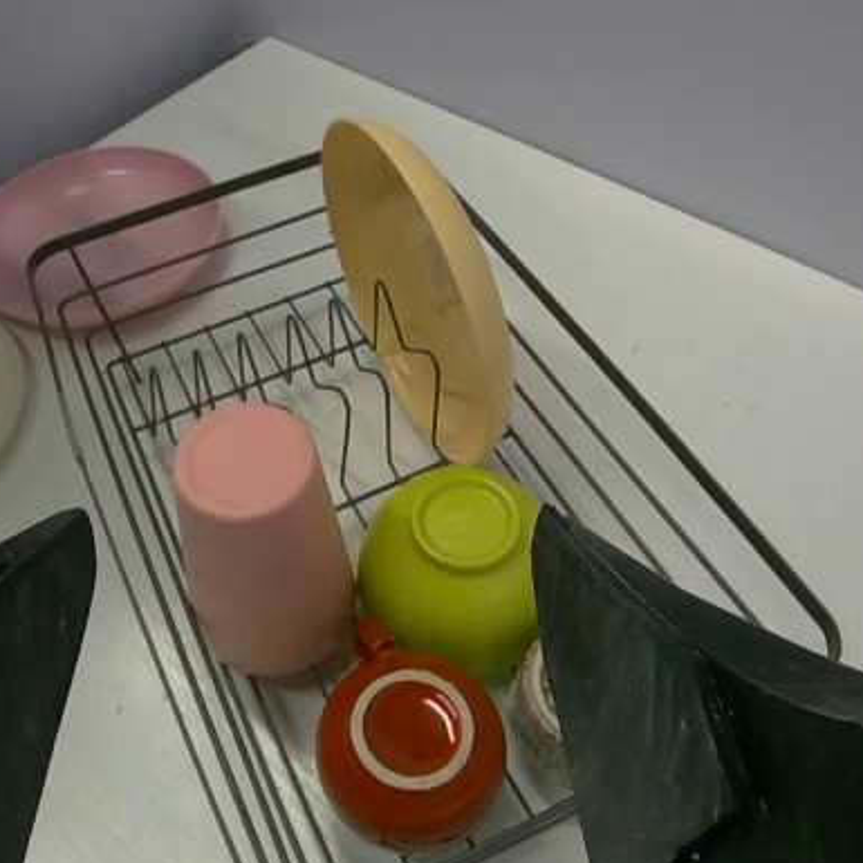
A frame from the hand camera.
how far sideways is the lime-green bowl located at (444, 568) from the tool tip
Answer in cm. Roughly is fine. Say it as you would aloud.
Answer:
right by five centimetres
How far ahead of the fingertips, in the direction they point, is the salmon-pink tumbler (cm)? Roughly is fine. Say it as you would aloud.
Answer:
eleven centimetres
I need to line up with the salmon-pink tumbler. How far sideways (cm)? Roughly is fine. Say it as you would aloud.
Answer:
left by three centimetres
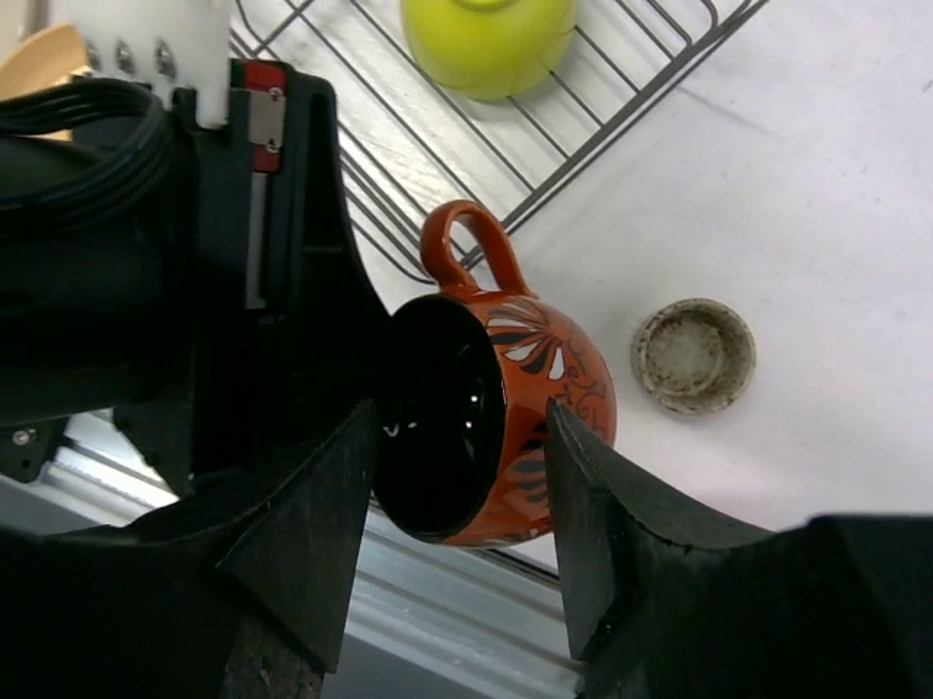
How far ahead of the fingertips, in the direction they point, is the lime-green bowl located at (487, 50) (cm)? Roughly is fine. Say it as you would aloud.
Answer:
twenty-six centimetres
